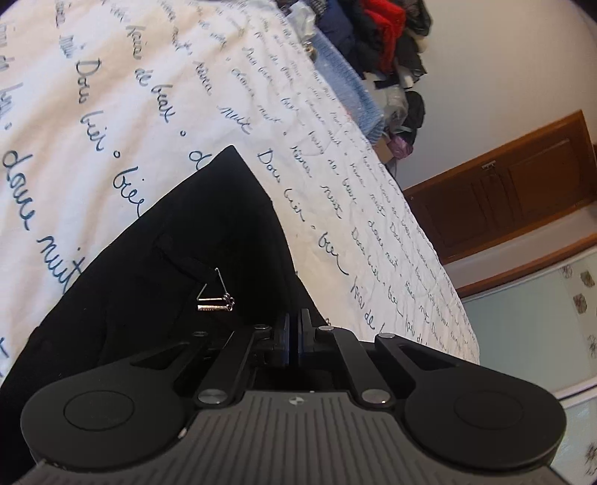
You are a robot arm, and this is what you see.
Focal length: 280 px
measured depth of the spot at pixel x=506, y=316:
1.07 m
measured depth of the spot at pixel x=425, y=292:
0.48 m
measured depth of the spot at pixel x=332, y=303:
0.27 m
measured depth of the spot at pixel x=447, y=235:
2.29 m
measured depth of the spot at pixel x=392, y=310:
0.36 m
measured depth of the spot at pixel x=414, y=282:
0.45 m
